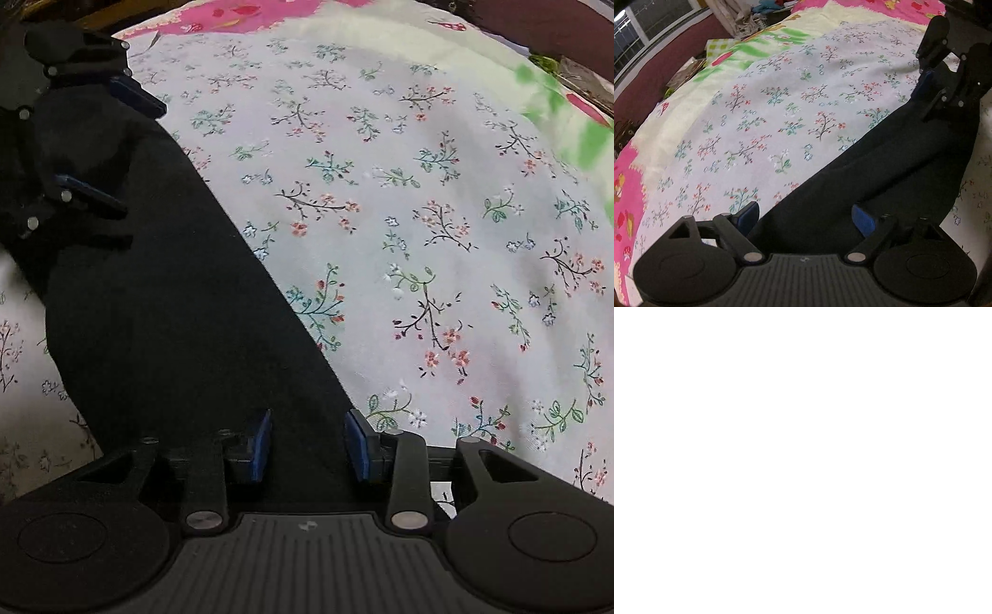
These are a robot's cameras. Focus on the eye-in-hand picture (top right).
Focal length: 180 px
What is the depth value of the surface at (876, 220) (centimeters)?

The camera is 9.5cm from the surface at (876, 220).

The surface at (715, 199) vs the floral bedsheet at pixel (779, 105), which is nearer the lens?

That's the surface at (715, 199).

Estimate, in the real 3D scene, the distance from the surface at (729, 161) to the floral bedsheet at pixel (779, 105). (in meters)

The distance is about 0.127m.

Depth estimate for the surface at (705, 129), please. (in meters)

0.303m, roughly.

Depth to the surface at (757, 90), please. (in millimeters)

About 313mm from the camera.

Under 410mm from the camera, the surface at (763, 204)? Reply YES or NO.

YES

